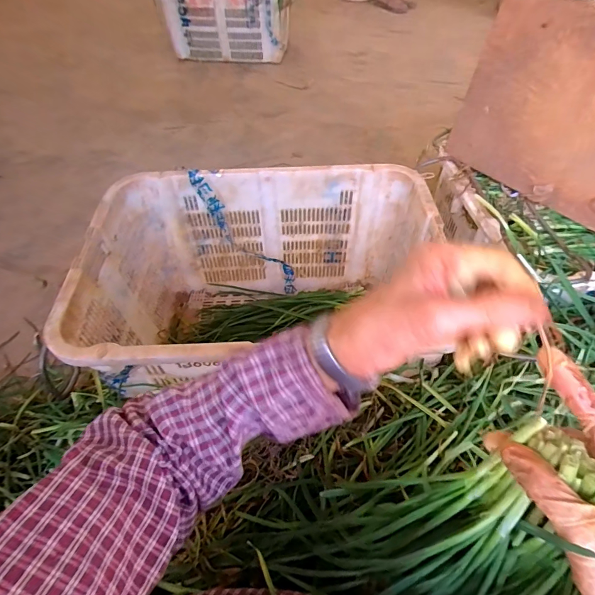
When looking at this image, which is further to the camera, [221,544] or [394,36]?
[394,36]

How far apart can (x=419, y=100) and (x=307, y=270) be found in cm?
107.7

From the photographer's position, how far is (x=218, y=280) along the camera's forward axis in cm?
105.7

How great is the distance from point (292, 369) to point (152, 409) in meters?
0.13

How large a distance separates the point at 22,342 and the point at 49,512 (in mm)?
878

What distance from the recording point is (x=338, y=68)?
74.80 inches

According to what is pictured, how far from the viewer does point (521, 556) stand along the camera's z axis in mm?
279

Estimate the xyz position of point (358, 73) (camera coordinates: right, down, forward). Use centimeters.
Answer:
(30.6, -111.7, 187.7)

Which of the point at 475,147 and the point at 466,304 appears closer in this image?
the point at 466,304

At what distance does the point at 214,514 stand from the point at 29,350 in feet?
2.32

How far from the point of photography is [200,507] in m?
0.33

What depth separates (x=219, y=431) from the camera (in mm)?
293

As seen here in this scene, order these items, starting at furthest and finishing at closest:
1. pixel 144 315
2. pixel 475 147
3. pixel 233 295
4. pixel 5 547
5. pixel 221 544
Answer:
1. pixel 233 295
2. pixel 144 315
3. pixel 475 147
4. pixel 221 544
5. pixel 5 547

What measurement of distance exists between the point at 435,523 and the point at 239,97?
5.558 ft

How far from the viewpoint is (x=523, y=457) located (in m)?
0.24

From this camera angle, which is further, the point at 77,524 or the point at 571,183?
the point at 571,183

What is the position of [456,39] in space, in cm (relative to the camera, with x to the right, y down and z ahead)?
(85.6, -138.3, 201.7)

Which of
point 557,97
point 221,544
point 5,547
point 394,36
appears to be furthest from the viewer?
point 394,36

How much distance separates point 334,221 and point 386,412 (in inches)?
20.16

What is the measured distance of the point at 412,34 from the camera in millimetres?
2102

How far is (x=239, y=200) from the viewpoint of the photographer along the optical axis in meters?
0.88

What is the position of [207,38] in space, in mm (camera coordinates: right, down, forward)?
(-449, -1287, 1868)

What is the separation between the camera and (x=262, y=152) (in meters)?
1.47
